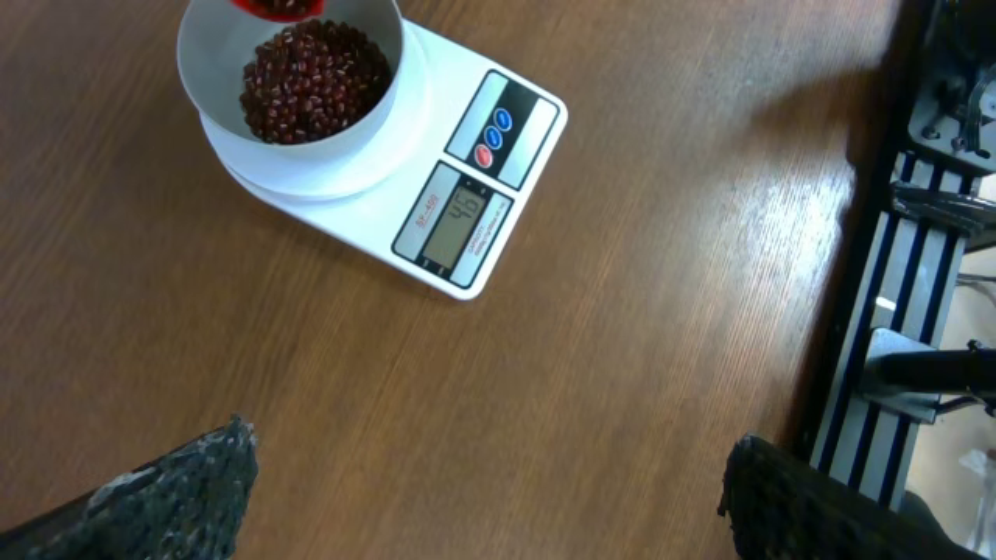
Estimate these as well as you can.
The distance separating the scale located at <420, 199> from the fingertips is 24.7 cm.
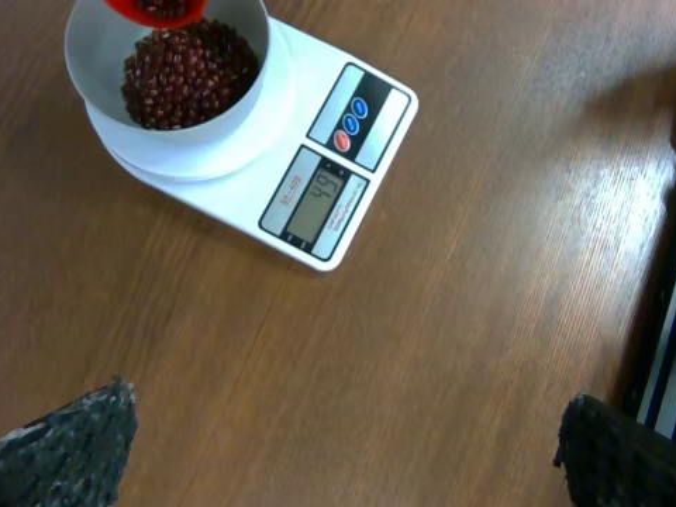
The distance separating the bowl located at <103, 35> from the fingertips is 30.4 cm.
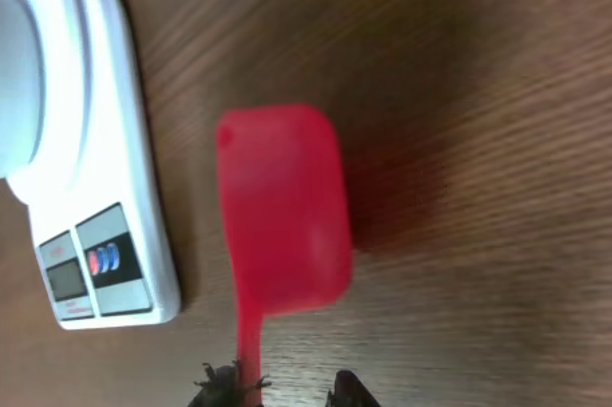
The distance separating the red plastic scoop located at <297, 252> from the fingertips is 3.1 cm.
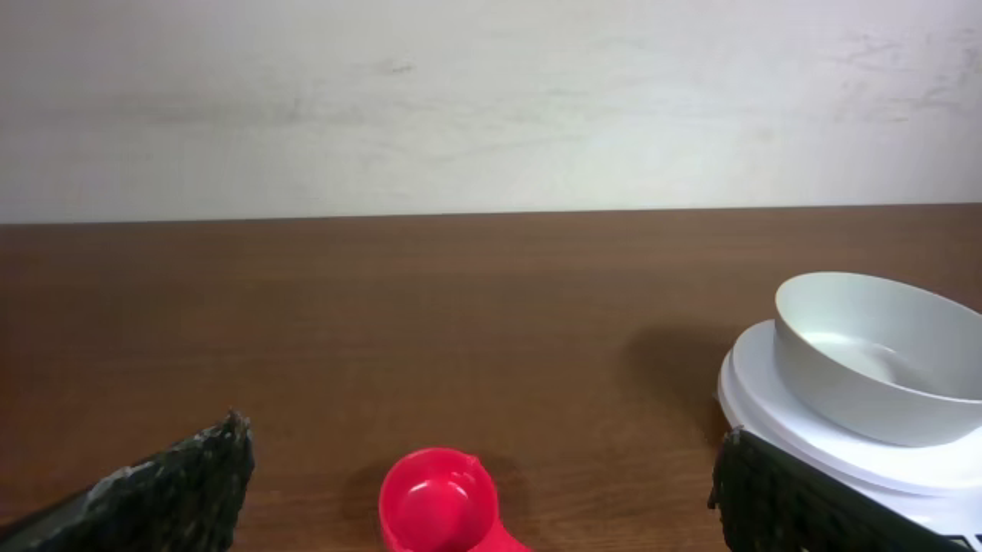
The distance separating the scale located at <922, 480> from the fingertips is 27.9 cm.
